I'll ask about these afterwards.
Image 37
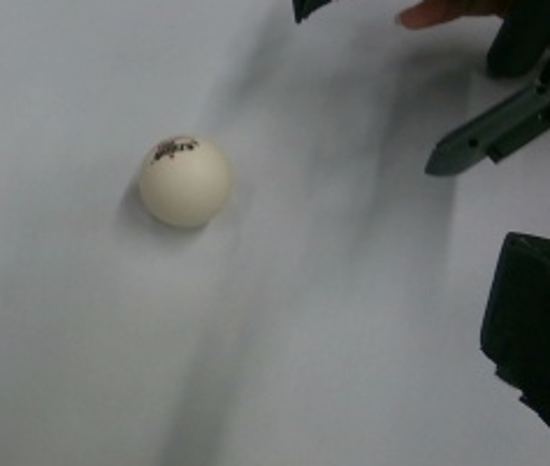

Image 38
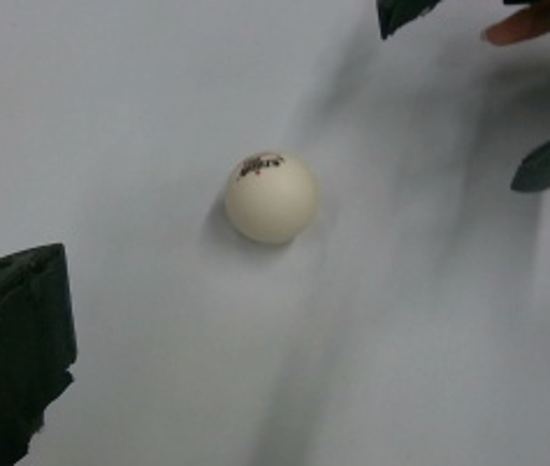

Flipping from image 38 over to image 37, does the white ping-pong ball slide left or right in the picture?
left
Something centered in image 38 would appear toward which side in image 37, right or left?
left
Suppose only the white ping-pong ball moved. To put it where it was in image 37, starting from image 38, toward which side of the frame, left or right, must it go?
left
